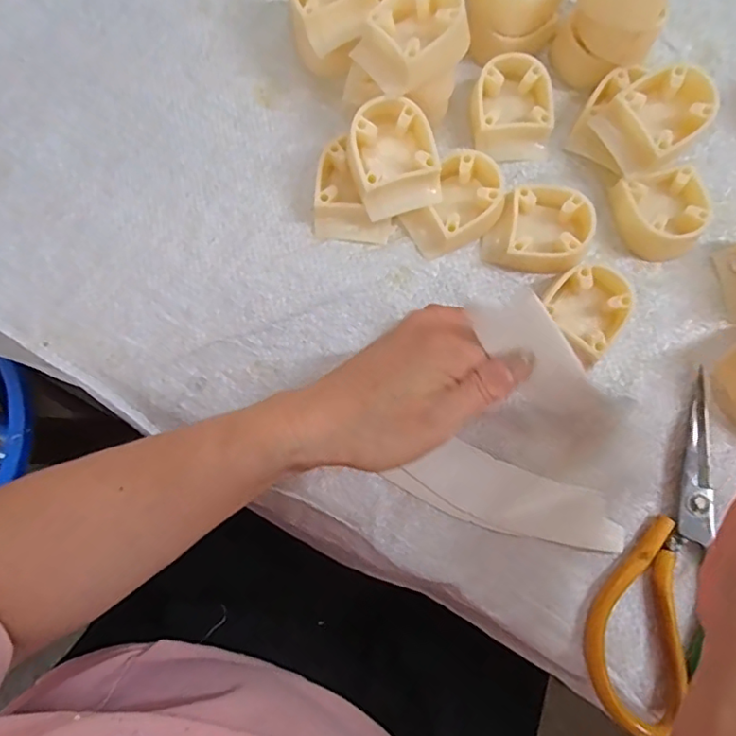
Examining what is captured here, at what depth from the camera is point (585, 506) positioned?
0.312 metres

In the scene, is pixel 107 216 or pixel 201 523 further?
pixel 107 216

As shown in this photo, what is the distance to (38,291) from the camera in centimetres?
33.6

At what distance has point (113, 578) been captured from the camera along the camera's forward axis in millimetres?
268

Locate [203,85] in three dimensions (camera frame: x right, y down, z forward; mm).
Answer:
(-105, -180, 364)

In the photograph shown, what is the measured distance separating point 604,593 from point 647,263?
19.5 cm

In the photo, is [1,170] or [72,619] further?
[1,170]

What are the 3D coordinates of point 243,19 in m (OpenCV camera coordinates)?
(-0.081, -0.226, 0.370)

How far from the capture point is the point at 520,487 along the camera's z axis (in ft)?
1.031

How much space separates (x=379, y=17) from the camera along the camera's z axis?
0.312 m

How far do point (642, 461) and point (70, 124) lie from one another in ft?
1.308

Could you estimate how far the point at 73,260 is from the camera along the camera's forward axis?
33.9 centimetres

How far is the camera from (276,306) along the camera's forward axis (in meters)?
0.336

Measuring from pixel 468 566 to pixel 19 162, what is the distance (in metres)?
0.358

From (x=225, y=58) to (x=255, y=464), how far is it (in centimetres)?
27.2

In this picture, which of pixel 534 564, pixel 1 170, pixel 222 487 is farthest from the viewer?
pixel 1 170

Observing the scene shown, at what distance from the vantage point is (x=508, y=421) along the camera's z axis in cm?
32.3

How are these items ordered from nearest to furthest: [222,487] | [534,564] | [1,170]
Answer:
[222,487], [534,564], [1,170]

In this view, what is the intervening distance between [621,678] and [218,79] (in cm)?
42.3

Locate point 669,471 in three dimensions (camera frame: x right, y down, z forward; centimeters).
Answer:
(17.0, 5.8, 32.1)

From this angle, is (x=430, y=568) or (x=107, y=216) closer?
(x=430, y=568)

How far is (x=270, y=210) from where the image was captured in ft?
1.150

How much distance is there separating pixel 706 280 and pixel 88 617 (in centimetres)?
39.0
